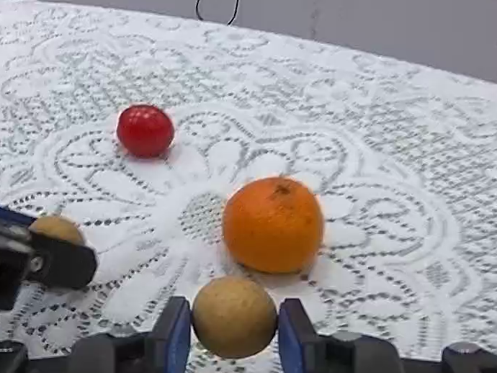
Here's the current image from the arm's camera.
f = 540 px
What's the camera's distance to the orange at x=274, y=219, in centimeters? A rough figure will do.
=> 22 centimeters.
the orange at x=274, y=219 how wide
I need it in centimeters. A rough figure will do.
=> 4 centimeters.
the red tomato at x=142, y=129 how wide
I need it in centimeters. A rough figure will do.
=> 3 centimeters.
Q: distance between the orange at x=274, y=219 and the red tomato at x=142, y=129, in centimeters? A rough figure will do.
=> 11 centimeters.
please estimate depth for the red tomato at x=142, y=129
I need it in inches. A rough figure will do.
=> 12 inches.
